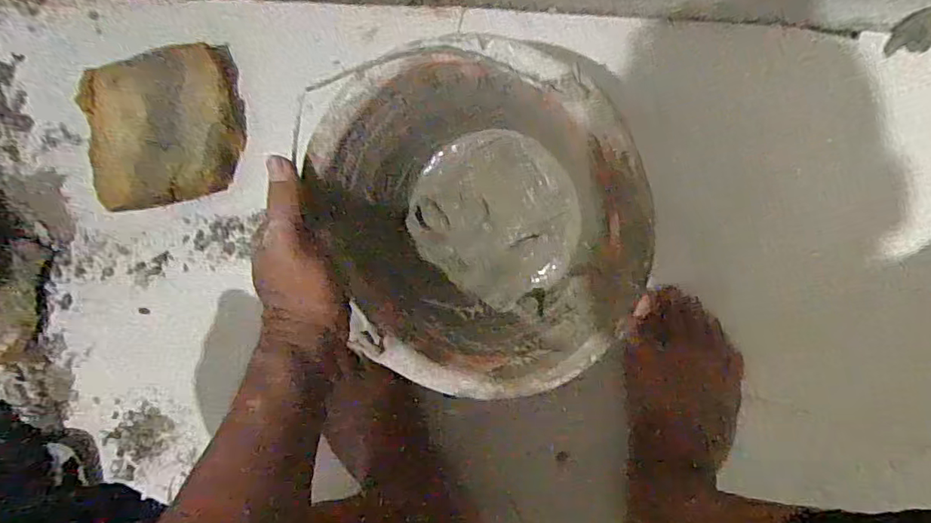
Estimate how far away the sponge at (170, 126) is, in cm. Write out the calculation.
Opposite edges: (89, 142), (244, 108)
Real size ≈ 15.9 cm
Apparent size = √((244 − 89)² + (142 − 108)²) = 159 px
Focal length ≈ 560 px
Depth = focal length × real size ÷ apparent size = 560 × 15.9 ÷ 159 = 56.0 cm
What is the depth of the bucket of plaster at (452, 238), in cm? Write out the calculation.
Opposite edges: (472, 34), (472, 399)
Real size ≈ 29.9 cm
Apparent size = 399 − 34 = 365 px
Depth = focal length × real size ÷ apparent size = 560 × 29.9 ÷ 365 = 45.9 cm
